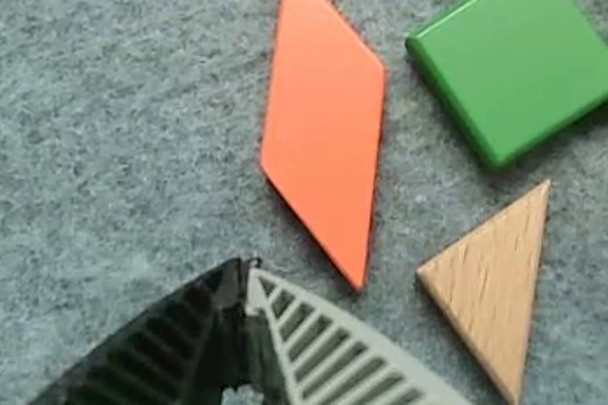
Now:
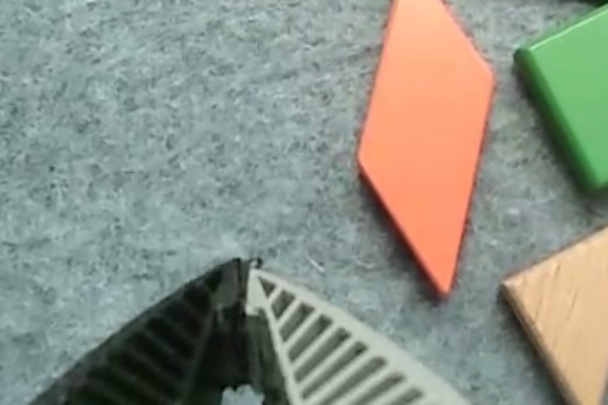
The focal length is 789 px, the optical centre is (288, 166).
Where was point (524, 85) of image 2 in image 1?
[418, 72]
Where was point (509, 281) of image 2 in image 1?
[422, 268]
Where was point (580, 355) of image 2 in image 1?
[498, 332]
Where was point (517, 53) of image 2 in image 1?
[407, 42]
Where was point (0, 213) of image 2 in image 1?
out of view
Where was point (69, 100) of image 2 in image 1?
out of view
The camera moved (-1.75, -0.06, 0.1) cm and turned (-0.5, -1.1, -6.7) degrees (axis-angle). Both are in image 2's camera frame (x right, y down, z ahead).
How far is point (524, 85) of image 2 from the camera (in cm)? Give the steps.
Match in image 1: (418, 72)
Lens distortion: small
Corrected for the turn = (418, 72) rotated by (0.5, 1.1, 6.7) degrees = (444, 81)
Parallax in x = 444 − 524 = -80 px
Pixels from centre = 444 − 288 = 156 px
Depth = (focal length × move right − pixels from centre × move ahead) ÷ parallax = (789 × (-1.75) − 156 × 0.1) ÷ (-80) = (-1380.75 − 15.6) ÷ (-80) = -1396.35 ÷ (-80) = 17.5 cm
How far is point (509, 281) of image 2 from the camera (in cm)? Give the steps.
Match in image 1: (422, 268)
Lens distortion: small
Corrected for the turn = (422, 268) rotated by (0.5, 1.1, 6.7) degrees = (425, 277)
Parallax in x = 425 − 509 = -84 px
Pixels from centre = 425 − 288 = 137 px
Depth = (focal length × move right − pixels from centre × move ahead) ÷ parallax = (789 × (-1.75) − 137 × 0.1) ÷ (-84) = (-1380.75 − 13.7) ÷ (-84) = -1394.45 ÷ (-84) = 16.6 cm
